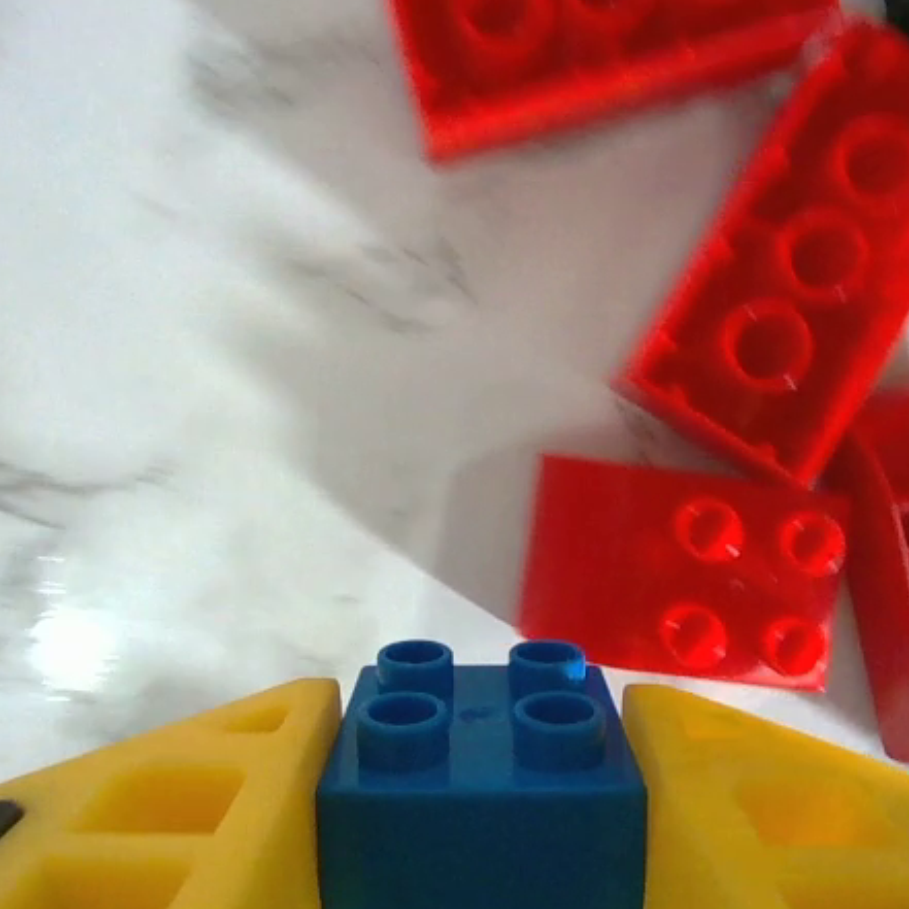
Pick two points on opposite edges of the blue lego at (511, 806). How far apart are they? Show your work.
Actual span ~ 3.0 cm
Endpoints: (318, 806), (646, 806)
Span in the image = 646 - 318 = 328 px
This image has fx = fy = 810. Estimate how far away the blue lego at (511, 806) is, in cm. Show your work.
Depth = focal length * actual span / span in the image = 810 * 3.0 / 328 = 7.4 cm
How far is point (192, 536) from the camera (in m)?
0.140
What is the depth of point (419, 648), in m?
0.100
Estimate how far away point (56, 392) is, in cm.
13.8
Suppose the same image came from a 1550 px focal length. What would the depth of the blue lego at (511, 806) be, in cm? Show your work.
Depth = focal length * actual span / span in the image = 1550 * 3.0 / 328 = 14.2 cm
